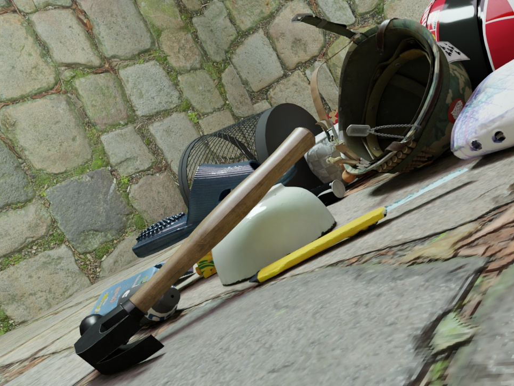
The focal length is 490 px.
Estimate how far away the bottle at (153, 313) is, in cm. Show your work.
Opposite edges: (117, 303), (178, 303)
Physical size ~ 6.9 cm
Apparent size = 178 - 117 = 61 px
Depth = focal length * physical size / apparent size = 490 * 6.9 / 61 = 55.4 cm
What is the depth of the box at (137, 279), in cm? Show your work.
Opposite edges: (90, 312), (192, 269)
Physical size ~ 18.5 cm
Apparent size = sqrt((192 - 90)**2 + (312 - 269)**2) = 111 px
Depth = focal length * physical size / apparent size = 490 * 18.5 / 111 = 81.7 cm
